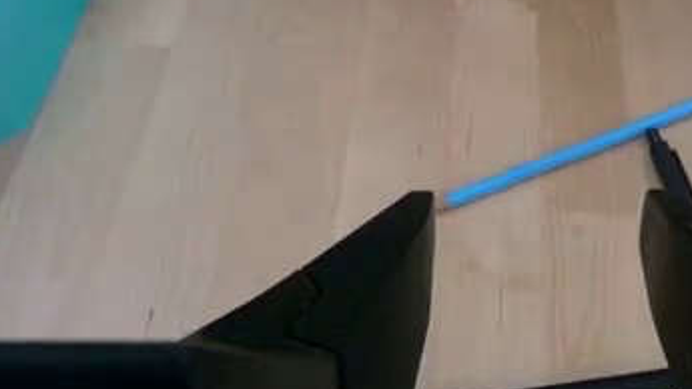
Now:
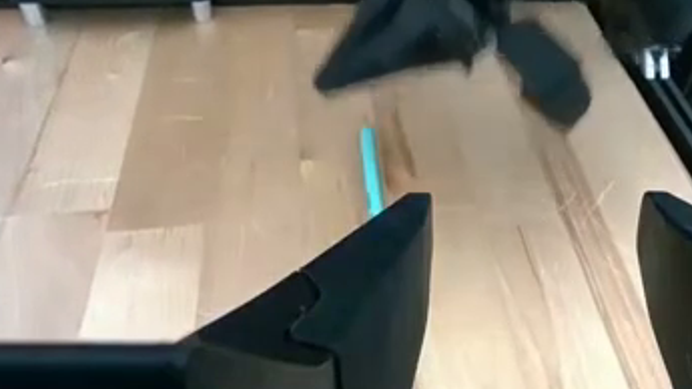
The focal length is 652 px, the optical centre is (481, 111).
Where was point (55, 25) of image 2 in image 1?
out of view
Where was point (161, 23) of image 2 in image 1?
out of view
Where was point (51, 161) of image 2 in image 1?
out of view
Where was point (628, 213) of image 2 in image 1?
out of view
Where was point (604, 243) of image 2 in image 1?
out of view
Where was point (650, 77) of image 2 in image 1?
out of view
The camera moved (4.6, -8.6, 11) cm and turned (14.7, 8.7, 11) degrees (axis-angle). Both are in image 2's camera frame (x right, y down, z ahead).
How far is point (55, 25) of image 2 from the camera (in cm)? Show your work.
Match in image 1: out of view, so can't triangulate
Depth by eye: about 44.2 cm
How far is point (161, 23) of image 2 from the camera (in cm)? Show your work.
Match in image 1: out of view, so can't triangulate
Depth by eye: about 45.9 cm
